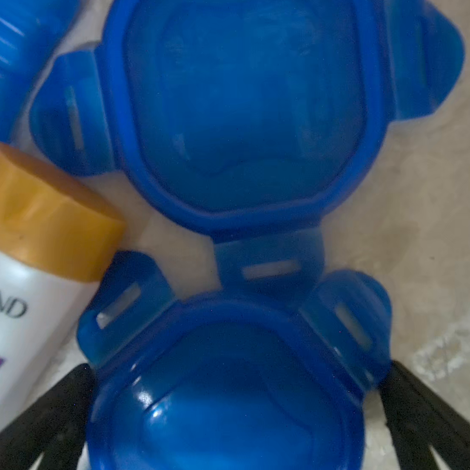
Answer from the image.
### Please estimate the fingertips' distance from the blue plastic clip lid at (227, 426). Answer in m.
About 0.018m.

